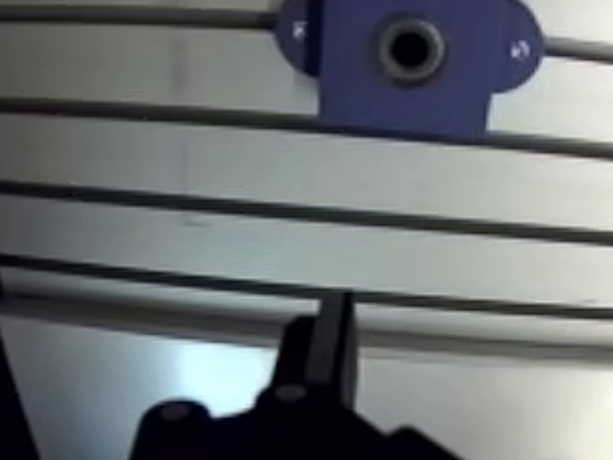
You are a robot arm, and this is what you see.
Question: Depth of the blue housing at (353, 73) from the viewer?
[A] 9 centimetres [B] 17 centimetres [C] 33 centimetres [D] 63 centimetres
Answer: C

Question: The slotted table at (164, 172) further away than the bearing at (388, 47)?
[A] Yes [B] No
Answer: A

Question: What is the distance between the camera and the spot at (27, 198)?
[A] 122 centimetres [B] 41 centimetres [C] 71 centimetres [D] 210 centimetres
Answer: B

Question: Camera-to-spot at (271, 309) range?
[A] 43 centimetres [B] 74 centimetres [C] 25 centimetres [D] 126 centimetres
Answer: A

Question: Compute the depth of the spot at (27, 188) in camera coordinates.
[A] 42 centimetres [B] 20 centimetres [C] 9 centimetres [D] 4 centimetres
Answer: A

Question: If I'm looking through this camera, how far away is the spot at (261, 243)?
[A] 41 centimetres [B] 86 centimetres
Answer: A

